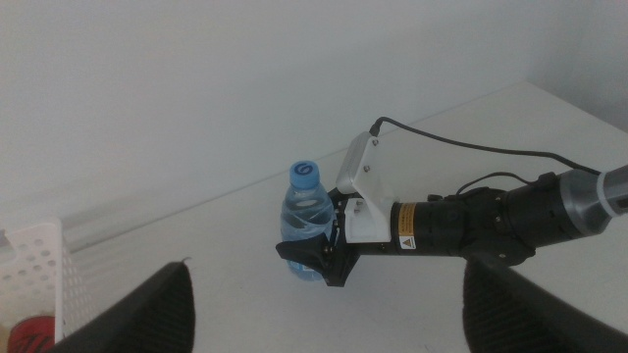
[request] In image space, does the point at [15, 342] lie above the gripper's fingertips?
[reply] No.
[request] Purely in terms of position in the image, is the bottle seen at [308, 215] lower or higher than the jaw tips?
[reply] Higher.
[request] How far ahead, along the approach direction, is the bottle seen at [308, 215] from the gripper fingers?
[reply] 33.5 centimetres.
